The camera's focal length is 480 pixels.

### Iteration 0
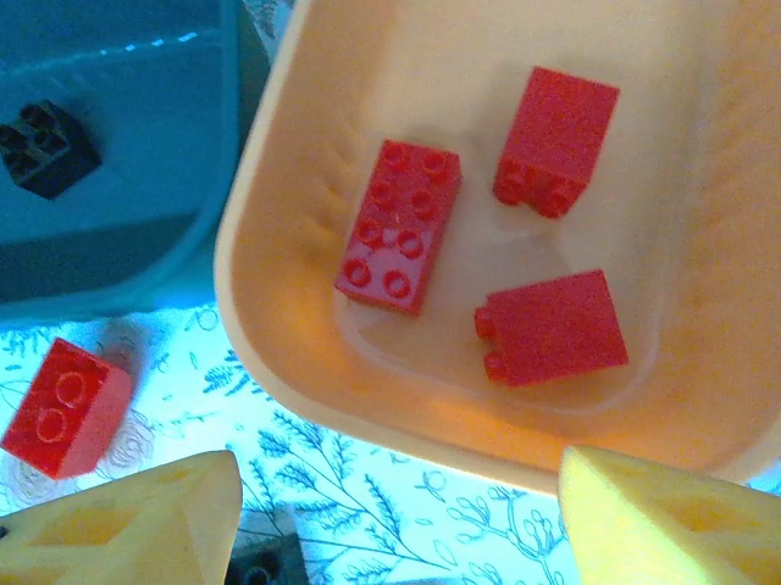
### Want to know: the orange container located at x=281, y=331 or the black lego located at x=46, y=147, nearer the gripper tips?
Should be the orange container.


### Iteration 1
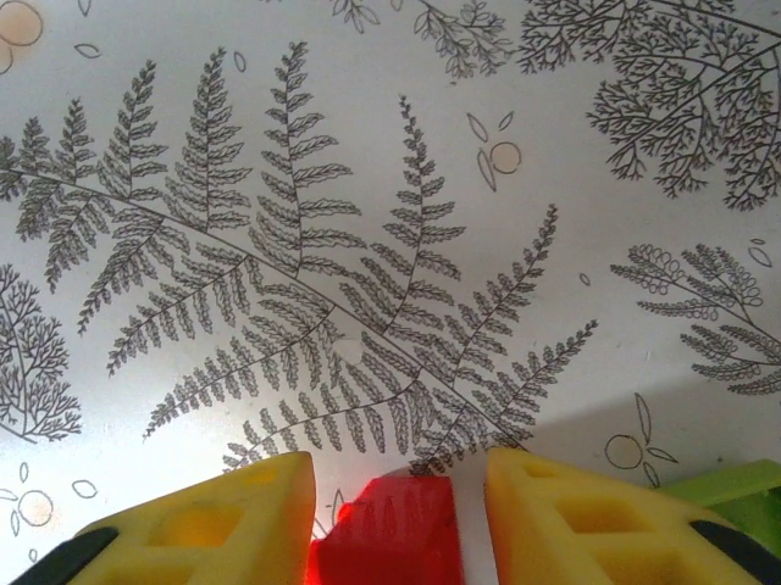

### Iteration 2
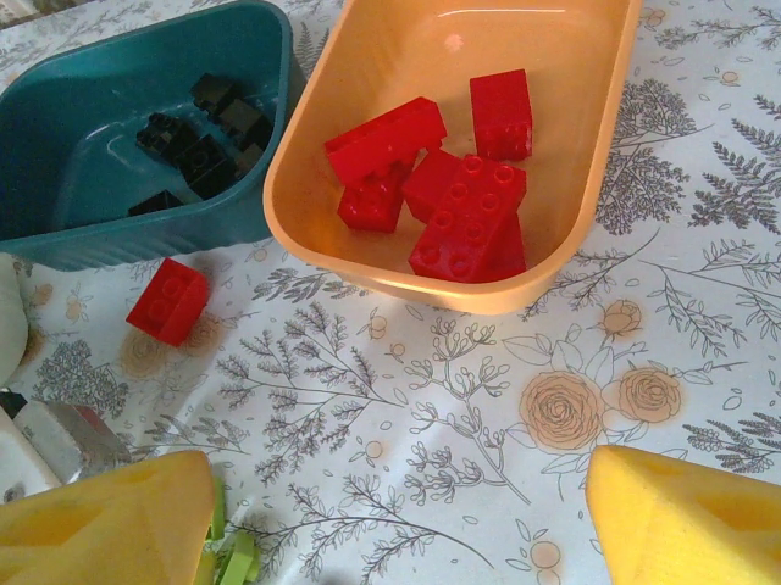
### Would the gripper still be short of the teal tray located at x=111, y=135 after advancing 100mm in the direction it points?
Yes

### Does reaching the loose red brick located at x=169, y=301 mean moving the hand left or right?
Left, judging by the image.


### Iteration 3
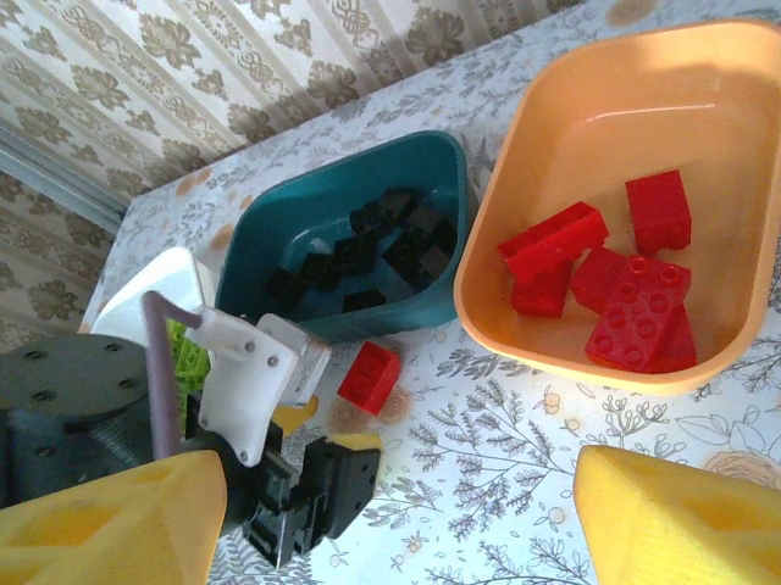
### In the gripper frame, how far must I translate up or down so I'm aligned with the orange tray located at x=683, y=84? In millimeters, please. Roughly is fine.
Roughly 64mm up.

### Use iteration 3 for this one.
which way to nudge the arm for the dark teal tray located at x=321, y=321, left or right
The dark teal tray located at x=321, y=321? left.

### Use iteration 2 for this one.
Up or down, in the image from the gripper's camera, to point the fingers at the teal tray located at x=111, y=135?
It's up.

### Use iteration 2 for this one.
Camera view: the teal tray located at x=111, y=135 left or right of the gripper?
From what I can see, left.

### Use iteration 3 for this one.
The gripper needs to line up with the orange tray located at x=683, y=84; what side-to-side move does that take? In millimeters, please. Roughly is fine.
209mm to the right or so.

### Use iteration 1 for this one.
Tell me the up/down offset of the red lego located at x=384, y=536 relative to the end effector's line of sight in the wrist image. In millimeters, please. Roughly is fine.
You need 4mm down.

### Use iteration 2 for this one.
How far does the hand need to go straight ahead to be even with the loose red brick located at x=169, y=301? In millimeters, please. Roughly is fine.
The loose red brick located at x=169, y=301: 197mm.

